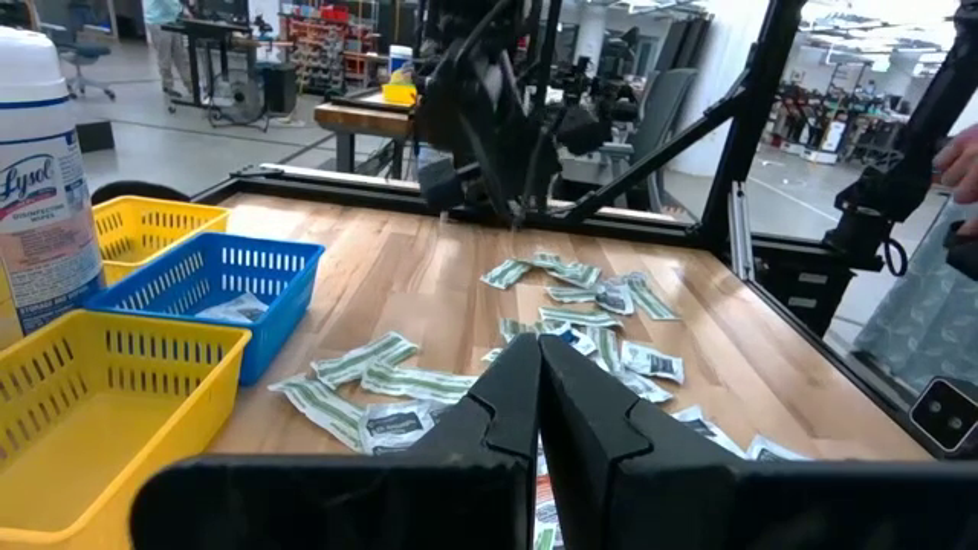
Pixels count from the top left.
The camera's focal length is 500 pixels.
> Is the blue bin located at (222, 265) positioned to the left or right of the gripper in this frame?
left
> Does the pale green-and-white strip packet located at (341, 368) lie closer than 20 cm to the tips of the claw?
nope
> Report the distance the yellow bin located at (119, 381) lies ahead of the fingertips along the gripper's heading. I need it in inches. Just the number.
7.1
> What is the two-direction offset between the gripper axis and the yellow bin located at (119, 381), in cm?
left 25.4, then down 11.6
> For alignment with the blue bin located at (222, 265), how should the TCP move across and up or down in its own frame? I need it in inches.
left 10.2, then down 3.4
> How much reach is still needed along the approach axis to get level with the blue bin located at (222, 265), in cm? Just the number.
33.1
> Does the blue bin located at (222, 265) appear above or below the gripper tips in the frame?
above
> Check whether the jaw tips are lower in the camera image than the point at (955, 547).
nope
